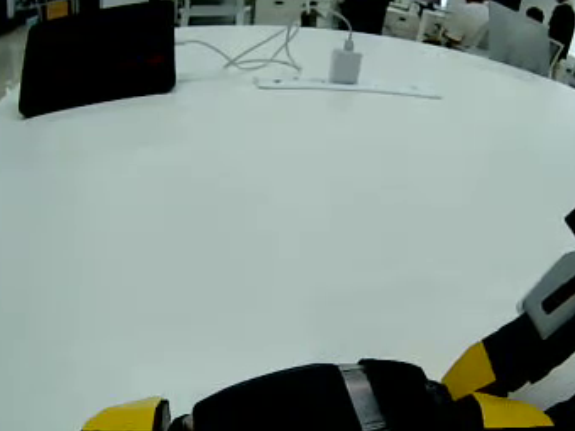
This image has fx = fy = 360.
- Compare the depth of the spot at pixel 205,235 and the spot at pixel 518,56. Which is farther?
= spot at pixel 518,56
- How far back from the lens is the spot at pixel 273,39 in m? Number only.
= 0.775
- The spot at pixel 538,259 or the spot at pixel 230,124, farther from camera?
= spot at pixel 230,124
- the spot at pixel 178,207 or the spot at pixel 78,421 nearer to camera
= spot at pixel 78,421
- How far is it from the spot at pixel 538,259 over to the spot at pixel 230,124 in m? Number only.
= 0.323
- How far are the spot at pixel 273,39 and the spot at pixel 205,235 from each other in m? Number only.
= 0.688
